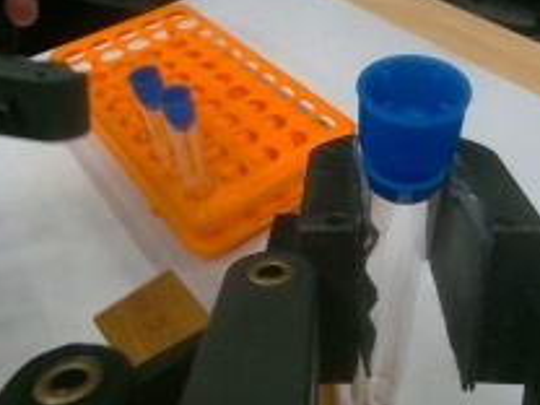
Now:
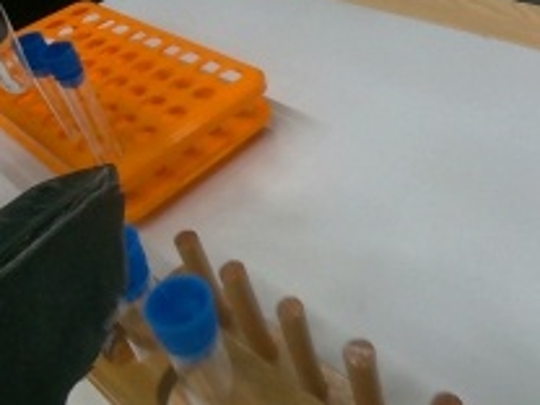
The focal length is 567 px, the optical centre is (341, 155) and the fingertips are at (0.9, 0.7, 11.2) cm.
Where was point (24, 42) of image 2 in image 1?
[138, 79]
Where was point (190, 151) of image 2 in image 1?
[277, 196]
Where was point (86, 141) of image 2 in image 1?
[181, 172]
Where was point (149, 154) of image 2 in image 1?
[240, 196]
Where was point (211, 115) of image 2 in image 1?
[302, 162]
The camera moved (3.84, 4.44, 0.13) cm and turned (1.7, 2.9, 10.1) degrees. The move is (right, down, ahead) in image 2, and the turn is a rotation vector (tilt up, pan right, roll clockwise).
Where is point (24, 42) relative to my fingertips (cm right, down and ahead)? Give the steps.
Match in image 1: (138, 79)
Lens distortion: small
With the camera's turn undone = (138, 79) rotated by (-1.7, -2.9, -10.1) degrees = (97, 135)
Parallax in y = 135 − 42 = 93 px
Pixels from centre = 135 − 155 = -20 px
Depth = (focal length × move down − pixels from centre × move ahead) / parallax = (567 × 4.44 − (-20) × 0.13) / 93 = (2517.48 − (-2.6)) / 93 = 2520.08 / 93 = 27.1 cm
Right of the camera = (x − centre x) × depth / focal length = (24 − 341) × 27.1 / 567 = -15.2 cm
Down from the camera = (y − centre y) × depth / focal length = (42 − 155) × 27.1 / 567 = -5.4 cm
From the fingertips = (right, down, depth) − fingertips = (-15.2, -5.4, 27.1) − (0.9, 0.7, 11.2) = (-16.1, -6.1, 15.9) cm
If I closed now, would that point be between the fingertips? no
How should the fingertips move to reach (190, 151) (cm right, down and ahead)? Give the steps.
Match in image 1: (277, 196)
Lens distortion: small
With the camera's turn undone = (277, 196) rotated by (-1.7, -2.9, -10.1) degrees = (257, 226)
Parallax in y = 226 − 151 = 75 px
Pixels from centre = 226 − 155 = 71 px
Depth = (focal length × move down − pixels from centre × move ahead) / parallax = (567 × 4.44 − 71 × 0.13) / 75 = (2517.48 − 9.23) / 75 = 2508.25 / 75 = 33.4 cm
Right of the camera = (x − centre x) × depth / focal length = (190 − 341) × 33.4 / 567 = -8.9 cm
Down from the camera = (y − centre y) × depth / focal length = (151 − 155) × 33.4 / 567 = -0.2 cm
From the fingertips = (right, down, depth) − fingertips = (-8.9, -0.2, 33.4) − (0.9, 0.7, 11.2) = (-9.8, -0.9, 22.2) cm
If I closed now, would that point be between the fingertips? no
